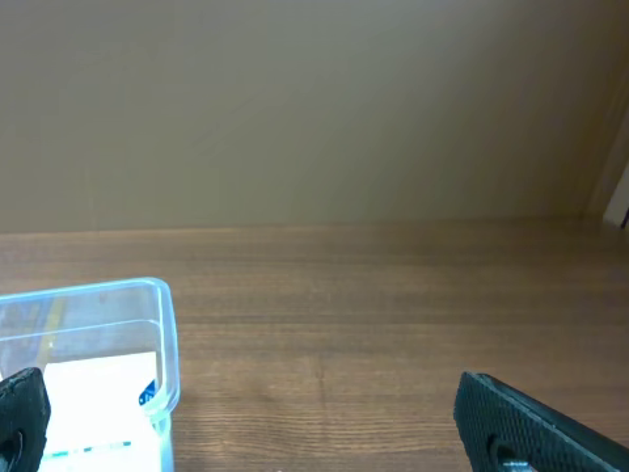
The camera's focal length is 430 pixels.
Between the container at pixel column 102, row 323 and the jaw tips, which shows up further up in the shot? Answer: the container at pixel column 102, row 323
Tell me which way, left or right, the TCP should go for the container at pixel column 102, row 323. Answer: left
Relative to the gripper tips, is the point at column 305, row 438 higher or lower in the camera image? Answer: lower
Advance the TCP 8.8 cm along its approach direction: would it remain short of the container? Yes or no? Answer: yes
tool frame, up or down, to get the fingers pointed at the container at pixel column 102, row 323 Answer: down
